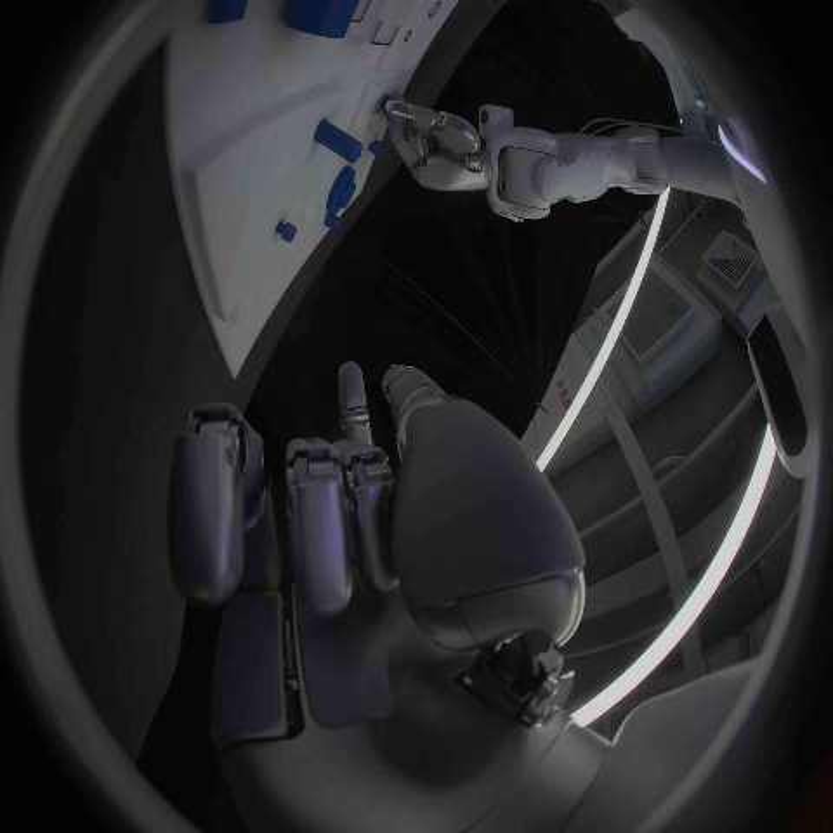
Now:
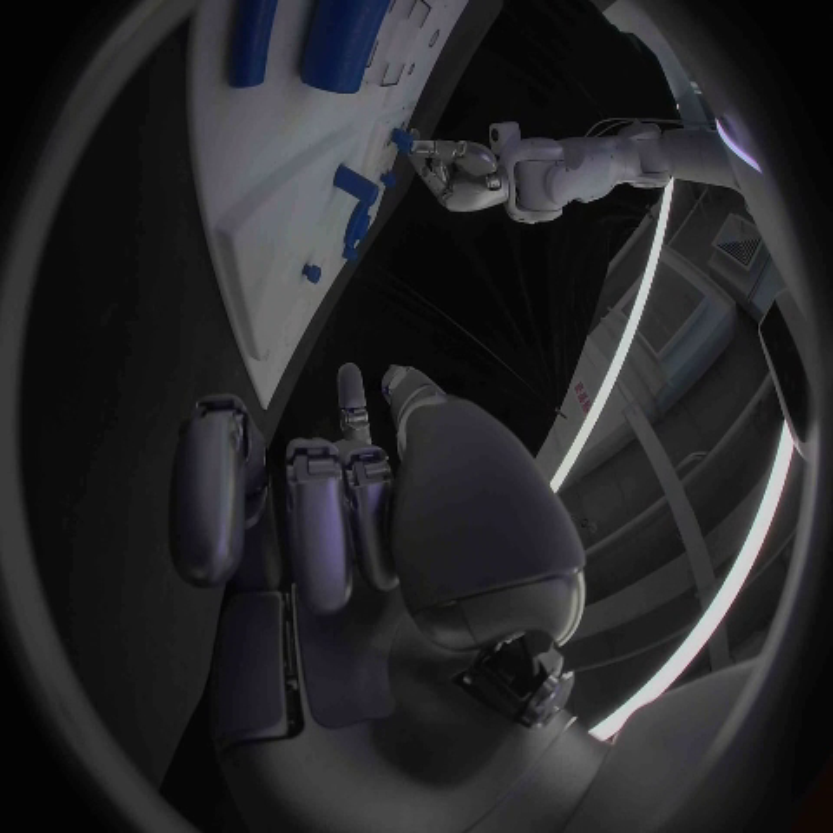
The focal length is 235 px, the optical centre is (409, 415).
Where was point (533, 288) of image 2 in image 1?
[521, 280]
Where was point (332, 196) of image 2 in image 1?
[312, 151]
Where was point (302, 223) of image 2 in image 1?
[278, 175]
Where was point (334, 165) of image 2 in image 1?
[316, 118]
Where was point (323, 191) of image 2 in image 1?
[303, 144]
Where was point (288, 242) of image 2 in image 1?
[261, 193]
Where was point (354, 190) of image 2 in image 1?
[338, 148]
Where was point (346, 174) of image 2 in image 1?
[329, 130]
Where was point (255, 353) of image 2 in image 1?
[221, 312]
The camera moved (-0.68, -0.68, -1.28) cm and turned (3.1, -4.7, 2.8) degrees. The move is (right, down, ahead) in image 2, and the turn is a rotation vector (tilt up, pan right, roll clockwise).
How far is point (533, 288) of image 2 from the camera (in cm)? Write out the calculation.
Match in image 1: (521, 280)
Lens distortion: too large to triangulate
Depth ~ 84.9 cm
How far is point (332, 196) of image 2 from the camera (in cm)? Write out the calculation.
Match in image 1: (312, 151)
Lens distortion: too large to triangulate
Depth ~ 15.7 cm
